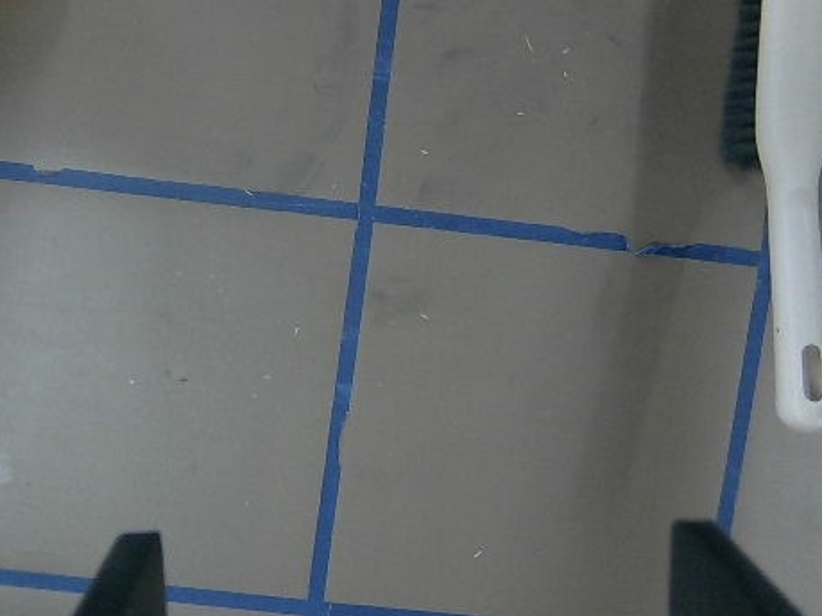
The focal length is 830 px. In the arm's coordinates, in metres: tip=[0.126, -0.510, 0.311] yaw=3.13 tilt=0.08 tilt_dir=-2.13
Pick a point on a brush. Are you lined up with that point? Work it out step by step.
Brush: pixel (781, 83)
Spot straight below the gripper: (352, 327)
Gap right in the picture ~ 0.221 m
Gap up in the picture ~ 0.127 m
Picture right, in the arm's axes = (cos(yaw), sin(yaw)) = (cos(3.13), sin(3.13)) = (-1.000, 0.012)
Picture up, in the arm's axes = (-sin(yaw), cos(yaw)) = (-0.012, -1.000)
Move = gap right * picture right + gap up * picture up = 0.221 * (-1.000, 0.012) + 0.127 * (-0.012, -1.000) = (-0.223, -0.124) m
New position = tip + move = (0.126, -0.510) + (-0.223, -0.124) = (-0.097, -0.634) m
Distance to move = sqrt((-0.223)**2 + (-0.124)**2) = 0.255 m
Lined up (within 0.02 m)? 0.255 >= 0.02, so no
